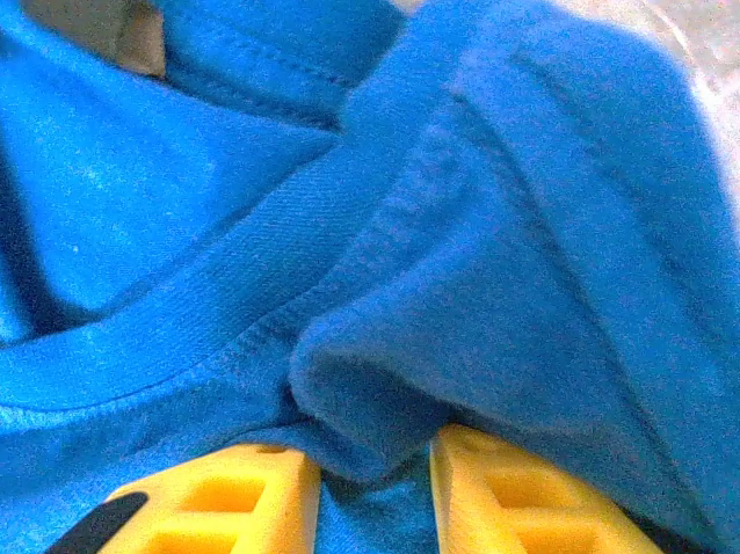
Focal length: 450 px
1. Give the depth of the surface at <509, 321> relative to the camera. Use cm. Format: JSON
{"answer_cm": 6.7}
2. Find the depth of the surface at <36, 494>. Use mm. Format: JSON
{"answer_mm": 94}
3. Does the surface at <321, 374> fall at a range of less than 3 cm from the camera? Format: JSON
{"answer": false}
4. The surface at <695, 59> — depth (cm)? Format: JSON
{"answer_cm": 7.3}
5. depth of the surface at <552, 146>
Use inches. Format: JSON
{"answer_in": 2.5}
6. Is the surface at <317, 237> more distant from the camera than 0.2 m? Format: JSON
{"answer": false}
